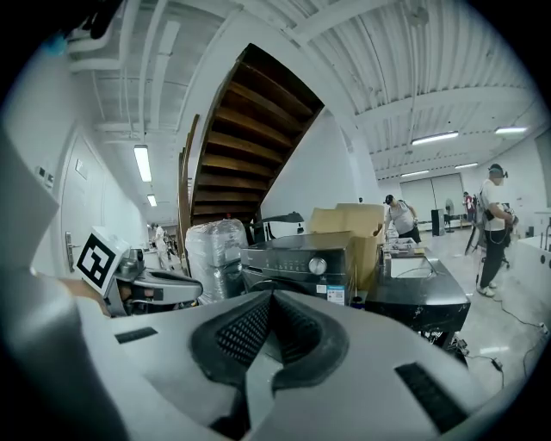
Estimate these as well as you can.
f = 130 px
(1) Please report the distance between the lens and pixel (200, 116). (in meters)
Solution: 1.11 m
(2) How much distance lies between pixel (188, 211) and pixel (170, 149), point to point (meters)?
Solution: 1.24 m
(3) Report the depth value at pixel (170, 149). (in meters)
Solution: 1.69 m
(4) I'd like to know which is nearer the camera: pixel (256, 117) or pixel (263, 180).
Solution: Pixel (256, 117)
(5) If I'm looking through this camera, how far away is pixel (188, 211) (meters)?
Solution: 1.67 m
